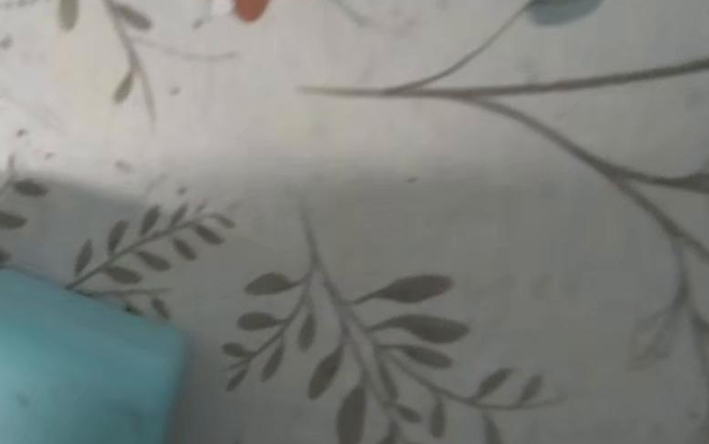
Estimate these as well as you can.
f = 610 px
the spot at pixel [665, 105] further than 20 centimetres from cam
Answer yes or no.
no
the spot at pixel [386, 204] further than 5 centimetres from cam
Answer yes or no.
yes
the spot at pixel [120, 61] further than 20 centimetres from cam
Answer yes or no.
no
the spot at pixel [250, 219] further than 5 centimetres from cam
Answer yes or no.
yes
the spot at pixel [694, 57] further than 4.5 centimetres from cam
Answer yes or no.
yes
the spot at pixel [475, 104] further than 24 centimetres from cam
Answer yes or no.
no
